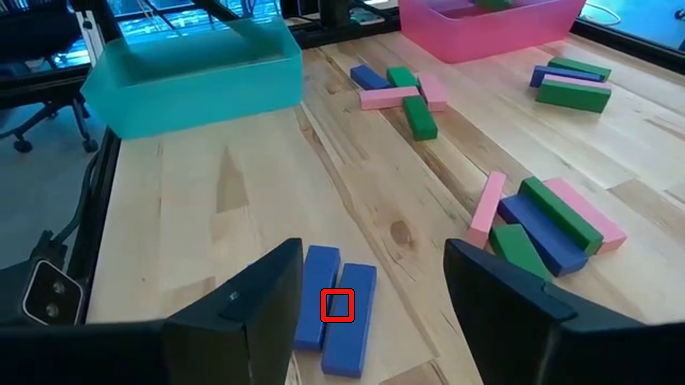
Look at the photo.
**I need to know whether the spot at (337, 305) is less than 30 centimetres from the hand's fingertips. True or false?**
true

